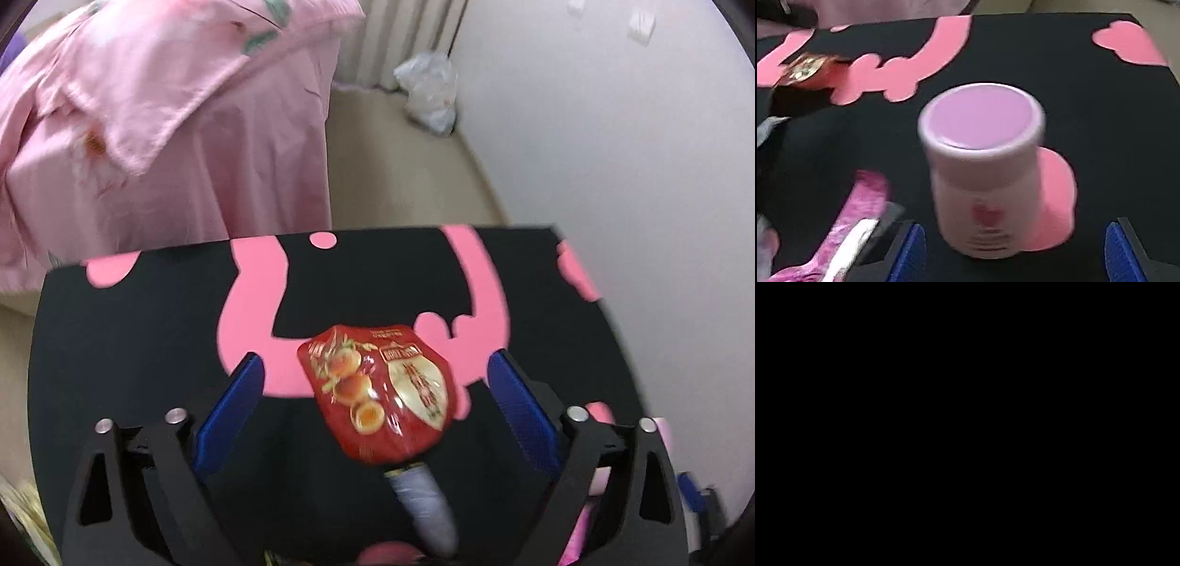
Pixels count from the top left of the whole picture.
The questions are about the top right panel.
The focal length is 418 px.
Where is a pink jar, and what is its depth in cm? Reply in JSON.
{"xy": [984, 171], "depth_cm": 15.4}
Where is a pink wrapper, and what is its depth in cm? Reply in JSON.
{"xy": [838, 252], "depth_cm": 16.9}
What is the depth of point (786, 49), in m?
0.36
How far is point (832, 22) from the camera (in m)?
0.47
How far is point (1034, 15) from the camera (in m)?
0.39
